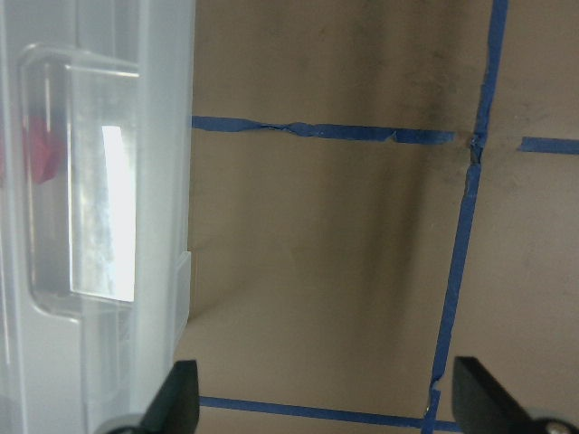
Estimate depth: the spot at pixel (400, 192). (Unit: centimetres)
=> I'd estimate 30.9 cm.
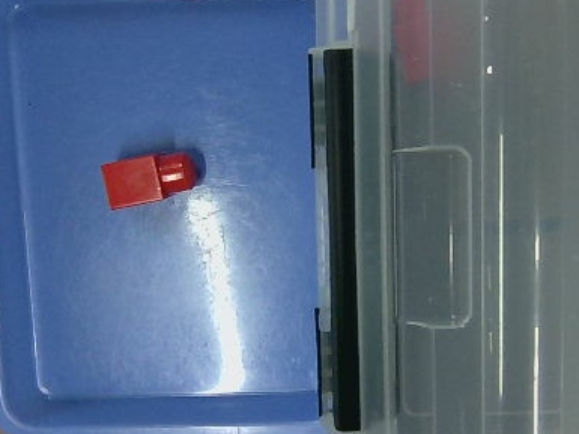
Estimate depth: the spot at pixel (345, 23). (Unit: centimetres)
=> I'd estimate 30.6 cm.
